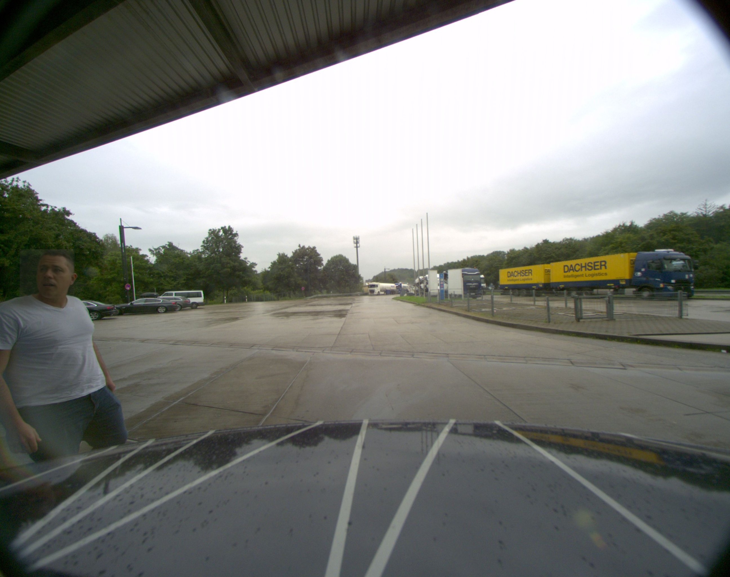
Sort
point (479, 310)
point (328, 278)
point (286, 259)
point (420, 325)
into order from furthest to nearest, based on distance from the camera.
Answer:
point (328, 278) → point (286, 259) → point (479, 310) → point (420, 325)

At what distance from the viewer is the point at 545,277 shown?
30.2 meters

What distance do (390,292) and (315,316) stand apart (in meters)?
59.7

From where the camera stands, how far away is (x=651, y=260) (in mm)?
20126

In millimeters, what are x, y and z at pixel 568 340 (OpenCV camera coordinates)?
(5869, 1433, 7459)

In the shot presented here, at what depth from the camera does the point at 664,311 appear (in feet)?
30.2

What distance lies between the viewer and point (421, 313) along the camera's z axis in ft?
52.2

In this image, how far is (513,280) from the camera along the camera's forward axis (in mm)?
35296

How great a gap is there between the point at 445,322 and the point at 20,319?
469 inches

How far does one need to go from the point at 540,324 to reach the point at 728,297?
22.4 m

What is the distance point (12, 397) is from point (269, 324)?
40.0ft

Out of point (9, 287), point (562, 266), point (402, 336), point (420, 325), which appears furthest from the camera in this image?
point (562, 266)

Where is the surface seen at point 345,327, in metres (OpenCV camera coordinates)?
(-0.93, 1.58, 11.21)

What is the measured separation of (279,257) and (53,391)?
60.4 metres

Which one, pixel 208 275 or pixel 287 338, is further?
pixel 208 275

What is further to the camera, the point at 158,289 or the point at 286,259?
the point at 286,259

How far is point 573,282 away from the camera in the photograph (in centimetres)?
2666

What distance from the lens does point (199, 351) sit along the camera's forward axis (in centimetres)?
753

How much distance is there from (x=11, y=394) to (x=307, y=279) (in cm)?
6002

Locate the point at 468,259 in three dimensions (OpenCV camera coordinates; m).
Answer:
(30.82, -9.51, 77.70)

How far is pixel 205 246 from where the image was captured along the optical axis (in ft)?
140

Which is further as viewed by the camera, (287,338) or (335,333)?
(335,333)

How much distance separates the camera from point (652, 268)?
20315mm
